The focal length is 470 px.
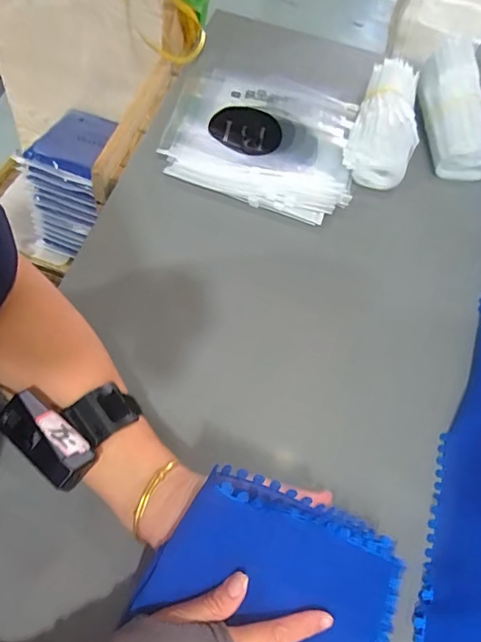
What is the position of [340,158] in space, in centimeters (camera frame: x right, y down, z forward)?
(12.5, -19.8, 65.1)

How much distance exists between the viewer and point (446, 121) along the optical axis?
69.7 centimetres

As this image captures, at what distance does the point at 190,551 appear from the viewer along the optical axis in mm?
300

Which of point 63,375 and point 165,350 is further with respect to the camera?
point 165,350

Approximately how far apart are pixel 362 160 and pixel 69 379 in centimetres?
47.0

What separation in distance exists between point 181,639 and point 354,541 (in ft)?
0.498

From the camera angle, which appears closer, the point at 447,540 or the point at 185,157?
the point at 447,540

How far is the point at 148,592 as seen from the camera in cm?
28.9

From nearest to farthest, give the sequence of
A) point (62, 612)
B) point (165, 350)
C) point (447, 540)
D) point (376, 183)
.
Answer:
point (62, 612) → point (447, 540) → point (165, 350) → point (376, 183)

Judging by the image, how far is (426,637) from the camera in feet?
1.111

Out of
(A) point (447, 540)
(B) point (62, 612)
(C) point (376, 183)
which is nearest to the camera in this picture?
(B) point (62, 612)

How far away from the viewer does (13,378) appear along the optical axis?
0.325 meters

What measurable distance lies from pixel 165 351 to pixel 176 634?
0.914 feet

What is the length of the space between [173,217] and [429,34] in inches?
29.26

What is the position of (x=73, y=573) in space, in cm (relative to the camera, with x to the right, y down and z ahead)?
(-13.3, 19.8, 33.3)

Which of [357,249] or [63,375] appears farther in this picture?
[357,249]

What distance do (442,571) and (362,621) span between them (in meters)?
0.100

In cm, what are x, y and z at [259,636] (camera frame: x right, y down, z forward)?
(1.3, 21.0, 28.0)

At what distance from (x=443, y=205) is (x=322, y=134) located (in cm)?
18.6

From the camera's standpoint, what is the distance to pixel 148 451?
33.0cm

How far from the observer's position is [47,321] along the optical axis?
1.127 feet

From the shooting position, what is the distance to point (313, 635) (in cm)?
29.9

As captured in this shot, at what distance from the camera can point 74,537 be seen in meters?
0.347
